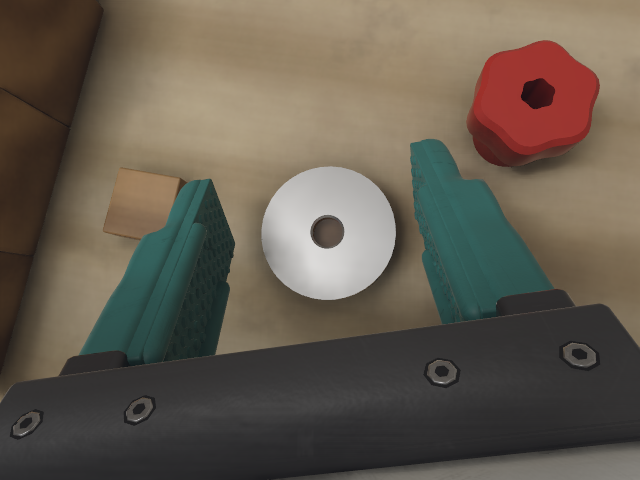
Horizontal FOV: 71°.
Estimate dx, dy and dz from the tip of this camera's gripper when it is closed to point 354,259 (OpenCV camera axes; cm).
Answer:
(1.4, 2.2, 1.0)

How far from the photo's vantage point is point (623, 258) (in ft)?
0.548

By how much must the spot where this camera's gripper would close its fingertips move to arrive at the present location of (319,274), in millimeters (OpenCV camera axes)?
(1, 28, 10)

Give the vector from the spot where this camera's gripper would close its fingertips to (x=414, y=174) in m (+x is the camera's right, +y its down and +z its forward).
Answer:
(0.030, -0.005, -0.016)

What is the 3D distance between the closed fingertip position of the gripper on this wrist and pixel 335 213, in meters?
0.016

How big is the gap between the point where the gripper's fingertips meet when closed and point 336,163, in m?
0.038

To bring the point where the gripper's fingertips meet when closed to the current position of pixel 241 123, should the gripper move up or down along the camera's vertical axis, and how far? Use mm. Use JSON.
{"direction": "up", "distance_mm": 36}

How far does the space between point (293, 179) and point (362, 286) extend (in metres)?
0.048

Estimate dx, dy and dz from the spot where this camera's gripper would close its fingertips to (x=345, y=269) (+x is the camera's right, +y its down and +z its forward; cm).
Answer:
(1.1, 2.6, 0.9)

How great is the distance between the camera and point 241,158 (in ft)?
0.629

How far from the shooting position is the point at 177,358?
0.339 feet

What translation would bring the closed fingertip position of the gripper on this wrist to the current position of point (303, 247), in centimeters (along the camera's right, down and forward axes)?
(-0.5, 1.8, 1.3)

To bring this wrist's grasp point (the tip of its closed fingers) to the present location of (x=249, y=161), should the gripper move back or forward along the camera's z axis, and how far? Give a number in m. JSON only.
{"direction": "forward", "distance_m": 0.038}

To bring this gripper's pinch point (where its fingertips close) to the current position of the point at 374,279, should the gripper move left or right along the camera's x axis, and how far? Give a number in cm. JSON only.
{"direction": "right", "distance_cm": 2.1}

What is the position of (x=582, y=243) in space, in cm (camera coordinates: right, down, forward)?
(10.0, 0.1, 16.9)

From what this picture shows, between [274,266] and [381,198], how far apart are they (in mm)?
47

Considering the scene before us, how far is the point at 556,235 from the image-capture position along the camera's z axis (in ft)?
0.561

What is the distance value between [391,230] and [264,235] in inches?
1.86

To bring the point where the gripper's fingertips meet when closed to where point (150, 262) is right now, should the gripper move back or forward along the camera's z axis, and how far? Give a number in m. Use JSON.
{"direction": "back", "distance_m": 0.041}

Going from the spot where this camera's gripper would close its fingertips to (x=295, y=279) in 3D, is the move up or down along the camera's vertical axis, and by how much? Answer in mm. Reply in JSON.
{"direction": "down", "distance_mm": 29}
